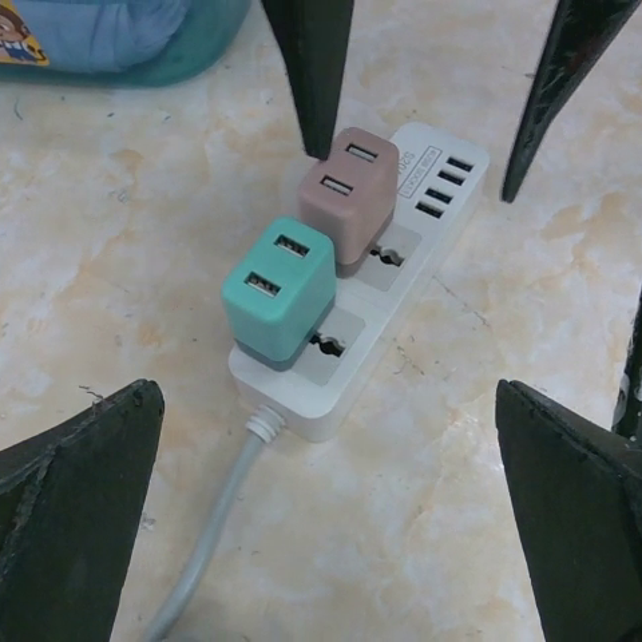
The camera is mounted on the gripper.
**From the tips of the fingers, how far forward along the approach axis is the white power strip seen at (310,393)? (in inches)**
1.7 inches along the approach axis.

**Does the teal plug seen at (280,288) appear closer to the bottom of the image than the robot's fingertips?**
No.

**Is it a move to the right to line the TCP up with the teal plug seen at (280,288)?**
No

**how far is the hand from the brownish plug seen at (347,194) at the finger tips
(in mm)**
90 millimeters away.

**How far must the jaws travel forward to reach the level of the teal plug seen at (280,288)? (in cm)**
Around 5.3 centimeters to go.

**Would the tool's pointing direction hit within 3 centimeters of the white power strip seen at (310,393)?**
No

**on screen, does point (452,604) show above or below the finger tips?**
Point (452,604) appears below the finger tips in the image.

